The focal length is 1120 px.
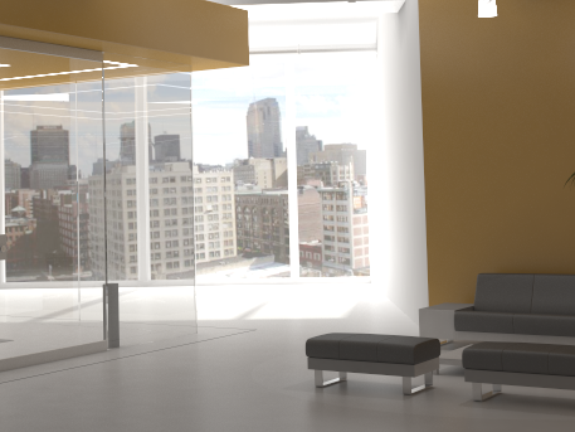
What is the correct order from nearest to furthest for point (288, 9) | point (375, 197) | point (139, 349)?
point (139, 349)
point (288, 9)
point (375, 197)

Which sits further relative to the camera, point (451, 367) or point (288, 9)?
point (288, 9)

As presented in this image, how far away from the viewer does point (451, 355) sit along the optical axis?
10493 millimetres

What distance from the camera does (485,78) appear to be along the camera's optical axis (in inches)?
501

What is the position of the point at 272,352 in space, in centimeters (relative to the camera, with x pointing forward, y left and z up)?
(1197, 17, -143)

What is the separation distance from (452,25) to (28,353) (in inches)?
236

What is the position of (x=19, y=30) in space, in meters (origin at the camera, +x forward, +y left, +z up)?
(10.50, 2.58, 1.78)

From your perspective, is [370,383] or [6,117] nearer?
[370,383]

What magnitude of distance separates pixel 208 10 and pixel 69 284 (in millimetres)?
3723

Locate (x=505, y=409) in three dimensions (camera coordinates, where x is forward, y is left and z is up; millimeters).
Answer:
(8679, -1617, -1440)

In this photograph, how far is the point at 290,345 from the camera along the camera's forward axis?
12.5 metres

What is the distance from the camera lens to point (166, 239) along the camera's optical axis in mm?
13193

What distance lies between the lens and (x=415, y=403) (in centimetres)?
896

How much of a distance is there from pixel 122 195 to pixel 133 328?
1.50 meters

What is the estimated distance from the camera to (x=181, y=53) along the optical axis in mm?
12635

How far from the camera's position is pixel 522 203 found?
41.2 feet

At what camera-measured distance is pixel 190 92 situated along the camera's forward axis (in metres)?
13.7

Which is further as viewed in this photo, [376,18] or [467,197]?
[376,18]

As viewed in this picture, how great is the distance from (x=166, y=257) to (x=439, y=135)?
11.4 ft

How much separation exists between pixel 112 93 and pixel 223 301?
20.4 feet

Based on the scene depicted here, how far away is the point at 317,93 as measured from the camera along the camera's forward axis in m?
21.1

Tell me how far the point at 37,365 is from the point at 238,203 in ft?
33.8

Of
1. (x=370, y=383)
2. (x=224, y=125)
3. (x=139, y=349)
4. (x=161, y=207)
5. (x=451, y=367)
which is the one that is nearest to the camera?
(x=370, y=383)
